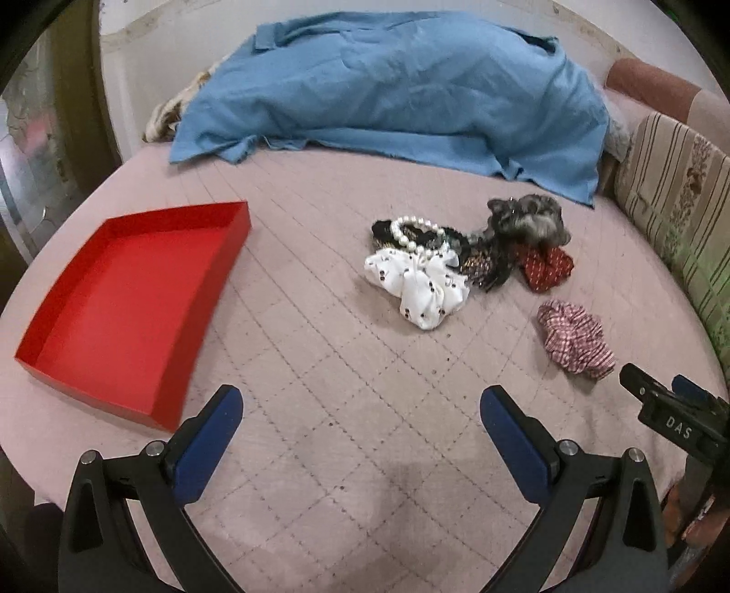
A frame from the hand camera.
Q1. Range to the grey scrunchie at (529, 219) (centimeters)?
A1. 24.3

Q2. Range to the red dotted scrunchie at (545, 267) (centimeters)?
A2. 25.4

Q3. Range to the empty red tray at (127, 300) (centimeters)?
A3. 20.7

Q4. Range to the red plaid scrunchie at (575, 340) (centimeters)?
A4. 18.4

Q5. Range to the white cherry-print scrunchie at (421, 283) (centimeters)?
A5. 20.4

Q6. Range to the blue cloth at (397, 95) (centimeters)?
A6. 41.2

